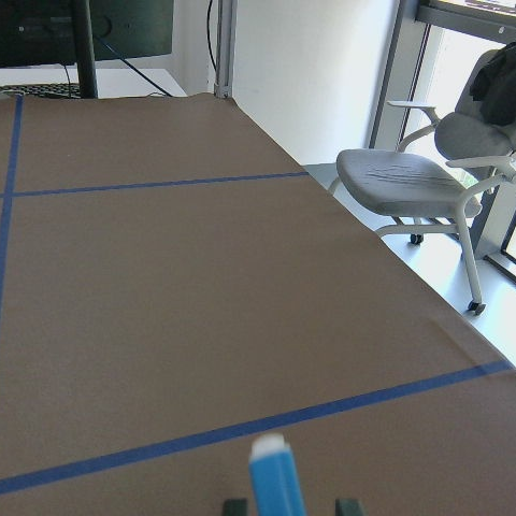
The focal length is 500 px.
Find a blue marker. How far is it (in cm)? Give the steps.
Pixel: (273, 468)
Edge pixels: (253, 481), (296, 472)
Size in pixels = sqrt((296 - 253)^2 + (481 - 472)^2) = 44 px
Actual size: about 1.8 cm
Distance from the camera = focal length * actual size / size in pixels = 500 * 1.8 / 44 = 20.5 cm
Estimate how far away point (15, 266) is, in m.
0.481
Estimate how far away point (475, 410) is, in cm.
37.2
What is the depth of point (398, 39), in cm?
251.7
